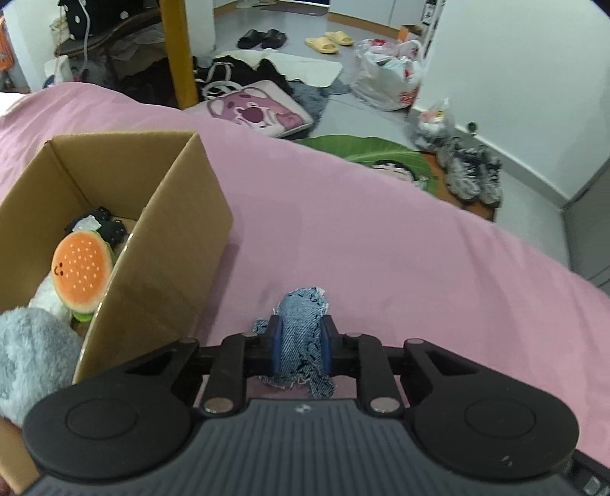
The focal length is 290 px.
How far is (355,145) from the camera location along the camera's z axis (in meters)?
0.910

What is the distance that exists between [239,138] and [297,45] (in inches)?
60.27

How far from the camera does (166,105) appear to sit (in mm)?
822

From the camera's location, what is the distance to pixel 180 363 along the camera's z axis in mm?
77

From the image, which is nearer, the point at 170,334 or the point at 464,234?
the point at 170,334

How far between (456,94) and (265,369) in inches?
47.03

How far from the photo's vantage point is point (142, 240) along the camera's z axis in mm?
98

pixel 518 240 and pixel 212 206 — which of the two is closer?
pixel 212 206

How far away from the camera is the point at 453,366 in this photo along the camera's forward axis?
0.256ft

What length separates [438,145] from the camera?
2.939ft

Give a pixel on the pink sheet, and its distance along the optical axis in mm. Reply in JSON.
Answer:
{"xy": [381, 247], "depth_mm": 211}

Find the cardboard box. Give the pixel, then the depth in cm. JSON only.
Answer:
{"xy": [178, 244], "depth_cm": 12.4}

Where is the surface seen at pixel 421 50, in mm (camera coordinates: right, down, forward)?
(498, -847, 876)

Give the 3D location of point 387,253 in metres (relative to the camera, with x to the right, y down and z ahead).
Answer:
(0.065, -0.001, 0.209)

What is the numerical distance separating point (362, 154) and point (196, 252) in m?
0.860

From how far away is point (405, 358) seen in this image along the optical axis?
92mm

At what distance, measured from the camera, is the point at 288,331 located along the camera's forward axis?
0.143 metres

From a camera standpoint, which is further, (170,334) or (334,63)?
(334,63)

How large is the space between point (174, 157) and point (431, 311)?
19.7 cm
